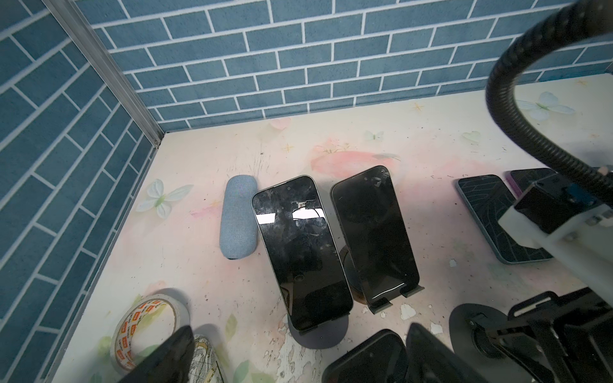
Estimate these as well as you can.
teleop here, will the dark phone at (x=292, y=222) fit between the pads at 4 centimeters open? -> Nope
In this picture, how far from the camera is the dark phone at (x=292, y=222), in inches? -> I'd say 8.9 inches.
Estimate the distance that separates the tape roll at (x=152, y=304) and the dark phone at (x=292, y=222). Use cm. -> approx 25.5 centimeters
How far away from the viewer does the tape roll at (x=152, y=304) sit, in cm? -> About 31.6 centimeters.
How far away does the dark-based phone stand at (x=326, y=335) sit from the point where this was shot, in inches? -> I'd estimate 11.0 inches.
